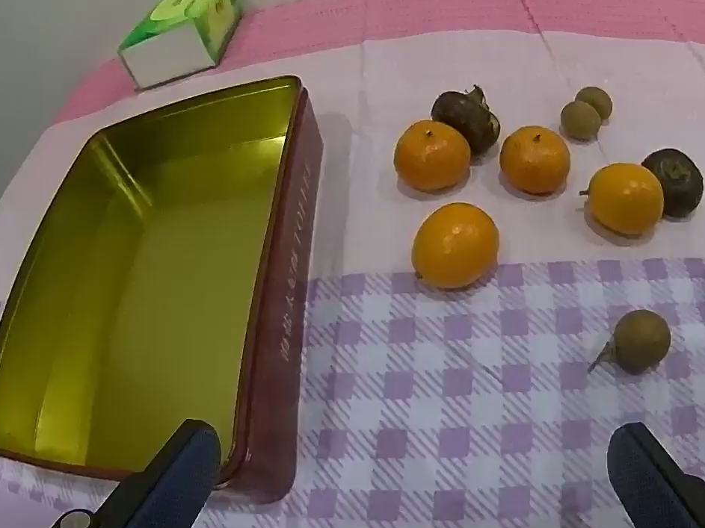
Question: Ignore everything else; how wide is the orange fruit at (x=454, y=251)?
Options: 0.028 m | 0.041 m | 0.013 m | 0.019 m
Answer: 0.041 m

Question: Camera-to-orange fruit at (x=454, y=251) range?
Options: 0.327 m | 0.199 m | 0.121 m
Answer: 0.199 m

